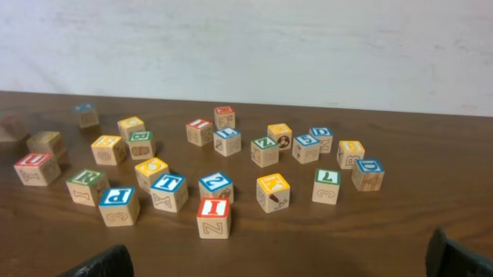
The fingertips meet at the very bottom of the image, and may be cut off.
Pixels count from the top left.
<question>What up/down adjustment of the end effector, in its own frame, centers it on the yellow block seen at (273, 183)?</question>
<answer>90mm down.</answer>
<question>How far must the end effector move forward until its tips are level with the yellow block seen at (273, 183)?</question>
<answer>Approximately 225mm.</answer>
